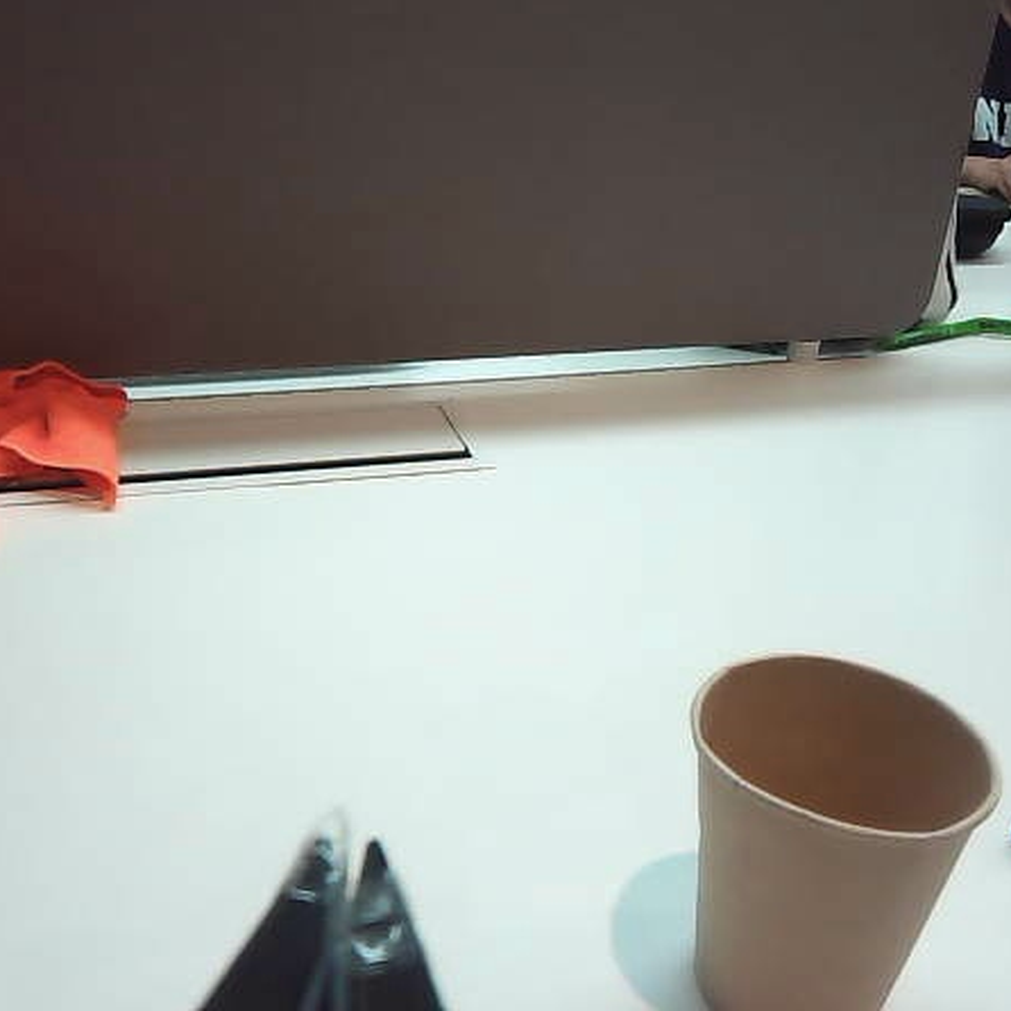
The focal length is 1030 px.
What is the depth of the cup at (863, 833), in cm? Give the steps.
True span ≈ 6.8 cm
Edges: (699, 833), (973, 833)
Span in the image = 973 - 699 = 274 px
Distance from the camera = focal length * true span / span in the image = 1030 * 6.8 / 274 = 25.6 cm
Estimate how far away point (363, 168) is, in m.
0.693
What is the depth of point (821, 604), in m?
0.511
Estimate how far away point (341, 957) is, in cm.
9.3
